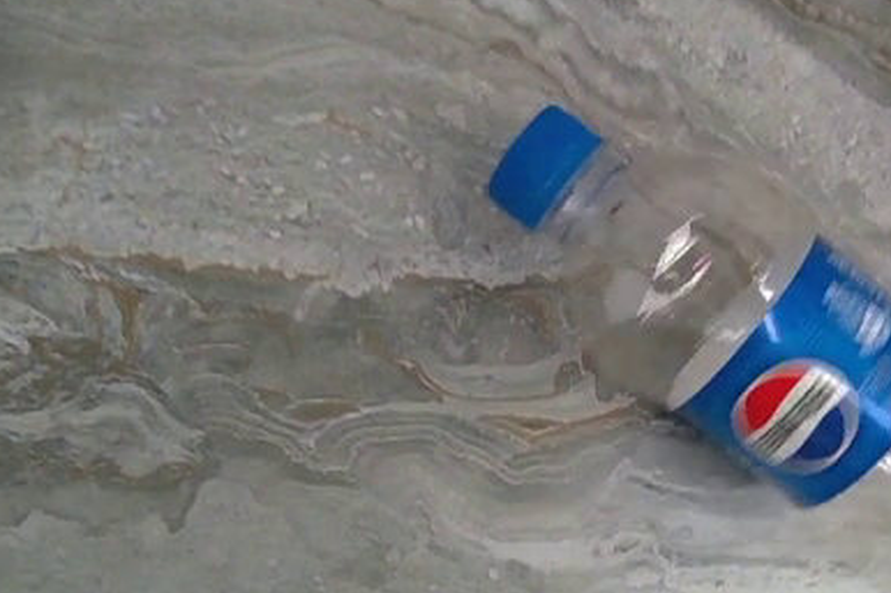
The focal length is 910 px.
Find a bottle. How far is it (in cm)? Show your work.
Pixel: (864, 409)
Edges: (701, 433), (848, 255)
Apparent size = √((848 - 701)² + (433 - 255)²) = 231 px
Physical size ≈ 5.5 cm
Depth = focal length × physical size / apparent size = 910 × 5.5 / 231 = 21.7 cm
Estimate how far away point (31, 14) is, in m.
0.238
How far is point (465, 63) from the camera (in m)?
0.278
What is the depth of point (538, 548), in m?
0.223
